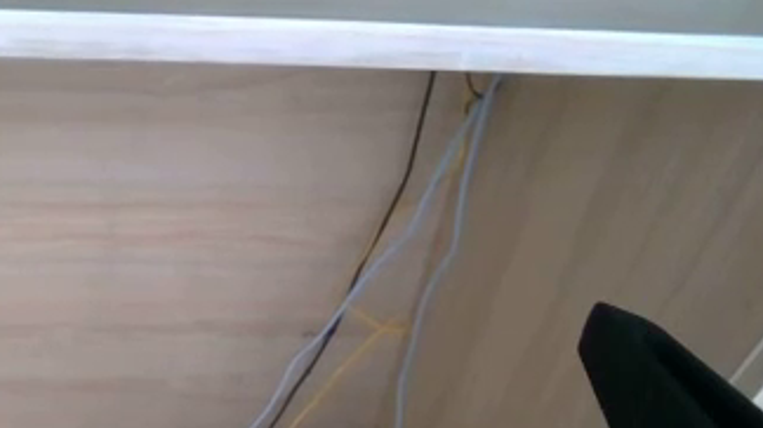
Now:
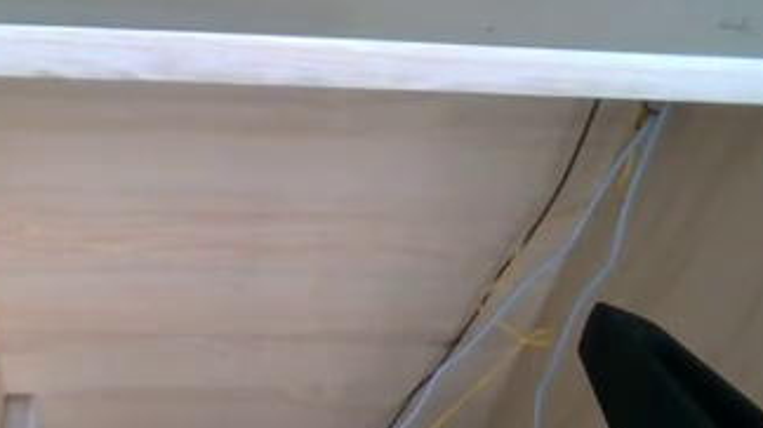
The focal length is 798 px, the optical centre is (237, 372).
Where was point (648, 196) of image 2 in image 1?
[483, 181]
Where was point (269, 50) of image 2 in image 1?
out of view
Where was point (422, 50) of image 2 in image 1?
out of view
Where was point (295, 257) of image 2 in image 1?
[150, 247]
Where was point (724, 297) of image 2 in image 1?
[536, 280]
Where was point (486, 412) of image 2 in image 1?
[374, 404]
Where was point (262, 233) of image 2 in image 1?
[112, 223]
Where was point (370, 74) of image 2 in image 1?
out of view
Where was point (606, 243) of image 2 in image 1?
[454, 230]
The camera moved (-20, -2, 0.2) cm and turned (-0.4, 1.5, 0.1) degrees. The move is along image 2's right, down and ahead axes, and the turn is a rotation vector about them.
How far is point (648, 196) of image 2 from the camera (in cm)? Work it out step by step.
Same point in image 1: (483, 181)
Lens distortion: small
With the camera's turn undone = (483, 181) rotated by (0.4, -1.5, -0.1) degrees = (460, 176)
Parallax in x = 460 - 648 = -188 px
Pixels from centre = 460 - 237 = 223 px
Depth = (focal length * move right - pixels from centre * move ahead) / parallax = (798 * (-20) - 223 * 0.2) / (-188) = (-15960 - 44.6) / (-188) = -16004.6 / (-188) = 85.1 cm
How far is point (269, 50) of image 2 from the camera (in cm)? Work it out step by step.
Same point in image 1: out of view, so can't triangulate
Depth by eye ~ 25.6 cm
